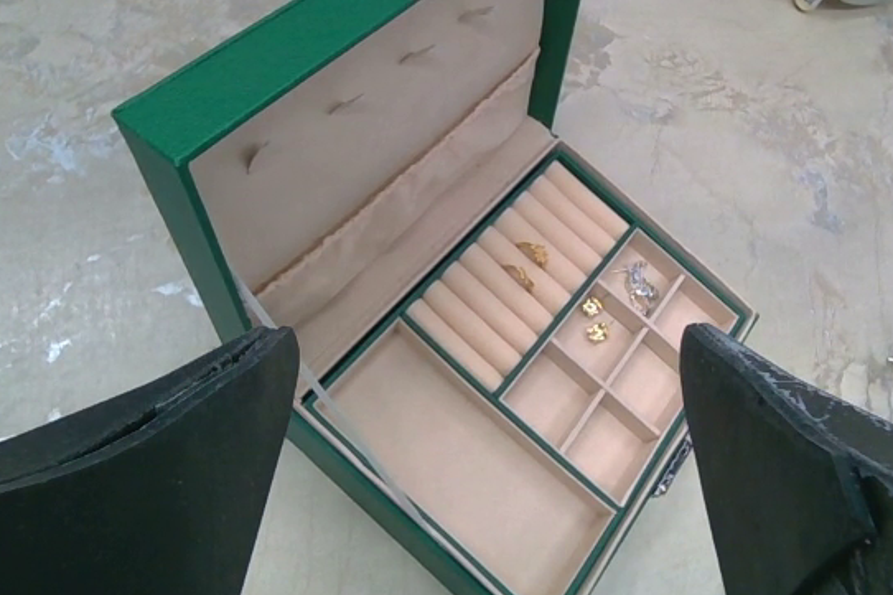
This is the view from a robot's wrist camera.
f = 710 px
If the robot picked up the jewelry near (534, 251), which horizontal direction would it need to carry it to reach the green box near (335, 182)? left
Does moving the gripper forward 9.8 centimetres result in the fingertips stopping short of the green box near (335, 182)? yes
